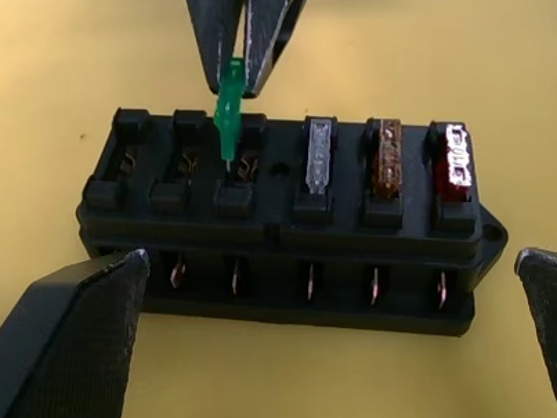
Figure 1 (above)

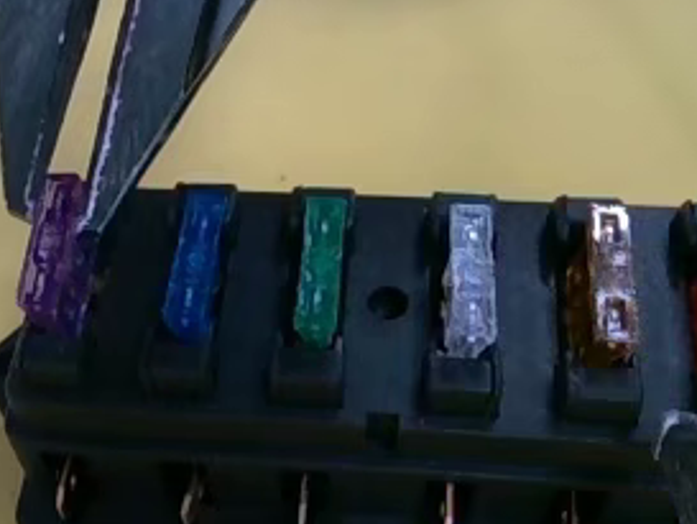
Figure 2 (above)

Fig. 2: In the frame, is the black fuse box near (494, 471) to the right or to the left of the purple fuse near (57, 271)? right
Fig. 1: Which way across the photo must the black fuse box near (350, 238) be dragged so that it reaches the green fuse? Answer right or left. left
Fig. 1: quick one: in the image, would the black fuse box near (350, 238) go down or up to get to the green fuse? up
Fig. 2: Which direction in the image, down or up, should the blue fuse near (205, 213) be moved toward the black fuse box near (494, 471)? down
